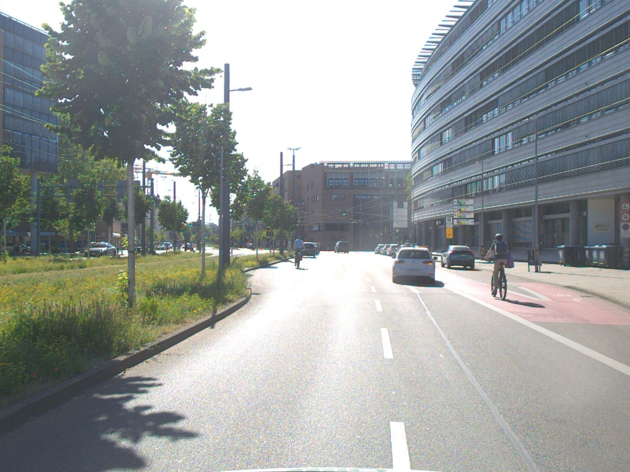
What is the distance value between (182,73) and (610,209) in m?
38.8

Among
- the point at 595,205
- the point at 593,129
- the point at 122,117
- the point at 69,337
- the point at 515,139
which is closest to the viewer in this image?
the point at 69,337

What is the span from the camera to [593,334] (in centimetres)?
1126

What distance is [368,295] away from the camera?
18.6 m

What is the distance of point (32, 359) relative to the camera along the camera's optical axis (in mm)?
6326

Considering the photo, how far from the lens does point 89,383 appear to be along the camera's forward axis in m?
6.19

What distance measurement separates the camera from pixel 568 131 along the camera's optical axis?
4403 centimetres

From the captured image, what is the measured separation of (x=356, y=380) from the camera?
686cm

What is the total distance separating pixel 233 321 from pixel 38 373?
5.80 meters

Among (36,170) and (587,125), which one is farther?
(36,170)

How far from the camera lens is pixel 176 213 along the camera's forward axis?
6800 centimetres

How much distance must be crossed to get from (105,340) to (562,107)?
142 ft

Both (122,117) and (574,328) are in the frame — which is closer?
(122,117)

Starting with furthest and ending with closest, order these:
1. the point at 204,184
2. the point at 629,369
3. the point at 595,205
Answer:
the point at 595,205
the point at 204,184
the point at 629,369

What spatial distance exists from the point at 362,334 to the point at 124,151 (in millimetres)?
4958

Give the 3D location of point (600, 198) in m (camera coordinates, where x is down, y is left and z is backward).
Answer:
(-2.44, -19.53, -43.81)

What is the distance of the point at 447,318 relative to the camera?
13.1 metres

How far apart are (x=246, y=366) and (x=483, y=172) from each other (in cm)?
5511

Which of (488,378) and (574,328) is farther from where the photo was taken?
(574,328)

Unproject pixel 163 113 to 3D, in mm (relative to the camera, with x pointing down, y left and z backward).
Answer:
(-2170, 2817, -11779)

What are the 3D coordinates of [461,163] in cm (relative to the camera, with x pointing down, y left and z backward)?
(-728, -1534, -6688)

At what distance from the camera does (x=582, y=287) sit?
23440 mm

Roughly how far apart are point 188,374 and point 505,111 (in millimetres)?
52265
